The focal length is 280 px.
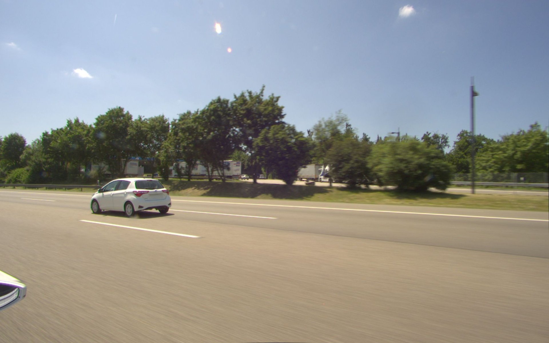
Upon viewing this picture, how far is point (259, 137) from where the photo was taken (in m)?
27.7

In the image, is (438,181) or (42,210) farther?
(438,181)

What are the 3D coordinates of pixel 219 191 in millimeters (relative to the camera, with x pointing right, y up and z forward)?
(-5805, -1540, 29621)

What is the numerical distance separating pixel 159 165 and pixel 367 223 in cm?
3539

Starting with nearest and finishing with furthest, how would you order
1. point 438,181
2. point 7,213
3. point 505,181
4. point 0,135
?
point 7,213, point 438,181, point 505,181, point 0,135

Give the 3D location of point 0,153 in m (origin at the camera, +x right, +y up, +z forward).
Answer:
(-60.57, 4.84, 62.00)

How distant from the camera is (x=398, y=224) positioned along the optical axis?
8937mm

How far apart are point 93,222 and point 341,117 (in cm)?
2351

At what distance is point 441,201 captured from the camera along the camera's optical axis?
18.9 meters

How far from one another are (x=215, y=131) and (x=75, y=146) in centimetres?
2970

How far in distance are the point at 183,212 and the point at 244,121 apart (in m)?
22.8

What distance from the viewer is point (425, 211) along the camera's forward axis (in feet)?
39.3

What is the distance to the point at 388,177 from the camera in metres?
21.1

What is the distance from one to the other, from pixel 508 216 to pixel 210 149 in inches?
1000

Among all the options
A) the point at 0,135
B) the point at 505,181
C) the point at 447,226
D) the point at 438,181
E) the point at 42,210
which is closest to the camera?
the point at 447,226

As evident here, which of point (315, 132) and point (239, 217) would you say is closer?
point (239, 217)

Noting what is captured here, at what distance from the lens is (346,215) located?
35.6 ft

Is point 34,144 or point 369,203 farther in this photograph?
point 34,144

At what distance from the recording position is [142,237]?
7.00 meters

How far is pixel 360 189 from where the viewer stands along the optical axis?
24.3 m

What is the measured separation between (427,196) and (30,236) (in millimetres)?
21507

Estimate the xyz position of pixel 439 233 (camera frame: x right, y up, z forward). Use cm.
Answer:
(437, -145, 746)

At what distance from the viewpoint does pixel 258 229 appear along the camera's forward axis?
26.6 feet
